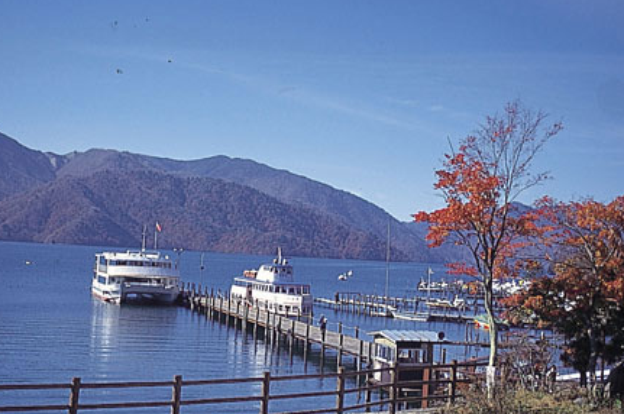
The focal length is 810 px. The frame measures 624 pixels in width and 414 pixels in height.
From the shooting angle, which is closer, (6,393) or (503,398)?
(503,398)

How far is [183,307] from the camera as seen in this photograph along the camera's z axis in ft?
243

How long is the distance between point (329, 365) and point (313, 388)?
1002 centimetres

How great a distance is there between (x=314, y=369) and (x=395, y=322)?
31883 millimetres

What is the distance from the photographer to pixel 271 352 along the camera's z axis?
49.1 metres

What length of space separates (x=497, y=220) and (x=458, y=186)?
4.39 ft

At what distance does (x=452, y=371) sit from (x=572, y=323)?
3442 millimetres

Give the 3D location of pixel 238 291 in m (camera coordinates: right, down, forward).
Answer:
(-6.86, 7.86, 74.90)

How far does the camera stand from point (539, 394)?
715 inches

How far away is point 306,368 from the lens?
44113 mm

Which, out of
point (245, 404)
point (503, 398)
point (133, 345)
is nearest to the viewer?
point (503, 398)

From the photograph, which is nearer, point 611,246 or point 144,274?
point 611,246

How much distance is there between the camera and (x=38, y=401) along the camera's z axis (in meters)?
29.7

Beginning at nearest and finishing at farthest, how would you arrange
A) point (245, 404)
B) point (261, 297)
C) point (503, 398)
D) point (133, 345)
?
point (503, 398) < point (245, 404) < point (133, 345) < point (261, 297)

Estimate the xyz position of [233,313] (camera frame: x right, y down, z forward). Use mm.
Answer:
(-5892, 8013, 60763)

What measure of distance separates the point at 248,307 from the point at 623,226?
1628 inches

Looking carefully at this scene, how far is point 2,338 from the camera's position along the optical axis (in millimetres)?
46519

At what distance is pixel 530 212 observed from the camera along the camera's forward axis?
20757mm

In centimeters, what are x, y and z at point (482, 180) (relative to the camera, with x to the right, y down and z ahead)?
(416, -65, 1973)

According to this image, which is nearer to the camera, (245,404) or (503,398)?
(503,398)

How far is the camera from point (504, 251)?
20.2 metres

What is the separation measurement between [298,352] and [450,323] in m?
31.3

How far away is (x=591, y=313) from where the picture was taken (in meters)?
19.2
